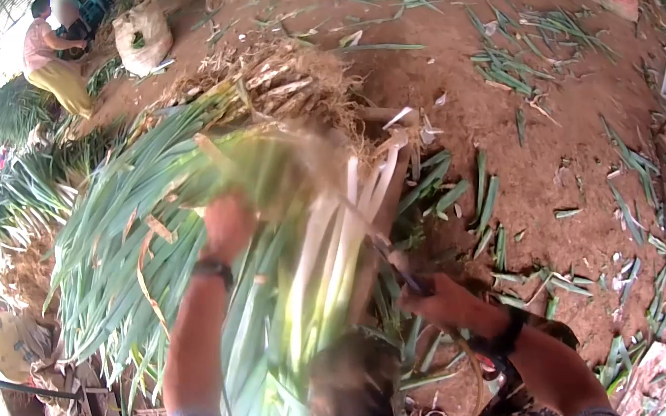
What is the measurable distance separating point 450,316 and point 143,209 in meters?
0.611

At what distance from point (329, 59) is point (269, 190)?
18.12 inches

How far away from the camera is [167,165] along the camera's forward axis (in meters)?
0.578

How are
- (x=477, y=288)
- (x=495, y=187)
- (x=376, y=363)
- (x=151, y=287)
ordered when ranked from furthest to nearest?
(x=495, y=187) > (x=477, y=288) > (x=151, y=287) > (x=376, y=363)

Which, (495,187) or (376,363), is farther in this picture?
(495,187)

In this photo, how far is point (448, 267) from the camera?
856mm

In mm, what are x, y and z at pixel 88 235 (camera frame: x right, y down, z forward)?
(-523, 65, 489)

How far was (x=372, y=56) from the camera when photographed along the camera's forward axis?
4.147 ft

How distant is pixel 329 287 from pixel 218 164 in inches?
13.48

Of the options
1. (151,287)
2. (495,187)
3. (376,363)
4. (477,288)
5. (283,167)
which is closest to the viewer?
(376,363)

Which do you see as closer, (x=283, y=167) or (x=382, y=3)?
(x=283, y=167)

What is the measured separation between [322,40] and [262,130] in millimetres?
1091

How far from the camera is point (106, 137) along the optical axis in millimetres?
1688

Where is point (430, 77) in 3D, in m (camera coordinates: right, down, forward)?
(0.424, -0.558, 1.170)

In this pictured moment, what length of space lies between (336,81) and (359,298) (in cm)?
56.9

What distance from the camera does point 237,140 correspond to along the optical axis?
2.023ft

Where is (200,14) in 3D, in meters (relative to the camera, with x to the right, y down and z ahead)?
(-1.299, -1.886, 2.305)

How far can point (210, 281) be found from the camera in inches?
15.34

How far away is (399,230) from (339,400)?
2.074 feet

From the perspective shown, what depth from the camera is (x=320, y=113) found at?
0.760m

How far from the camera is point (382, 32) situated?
4.429 ft

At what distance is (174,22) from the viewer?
7.608 ft
